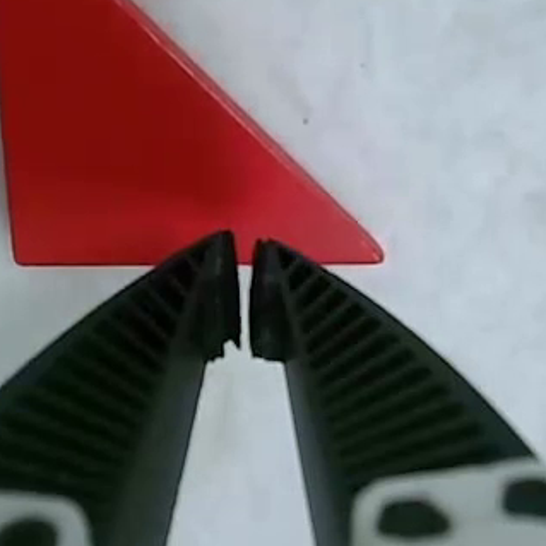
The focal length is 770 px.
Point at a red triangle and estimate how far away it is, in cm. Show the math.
Position in the image: (113, 122)
Opposite edges: (10, 238), (188, 56)
Apparent span = √((188 − 10)² + (238 − 56)²) = 255 px
True span ≈ 4.8 cm
Distance = focal length × true span / apparent span = 770 × 4.8 / 255 = 14.5 cm
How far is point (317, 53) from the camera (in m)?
0.139
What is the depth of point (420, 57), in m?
0.139
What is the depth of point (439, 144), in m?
0.143
